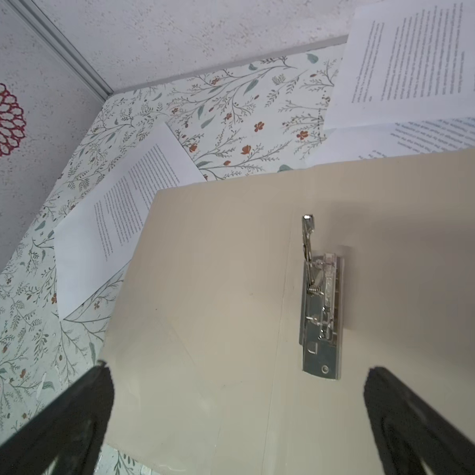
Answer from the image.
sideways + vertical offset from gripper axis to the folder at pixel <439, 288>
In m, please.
0.160 meters right, 0.046 meters down
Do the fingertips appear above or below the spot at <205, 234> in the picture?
below
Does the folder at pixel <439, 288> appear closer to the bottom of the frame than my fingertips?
no
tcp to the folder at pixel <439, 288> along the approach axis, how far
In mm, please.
106 millimeters
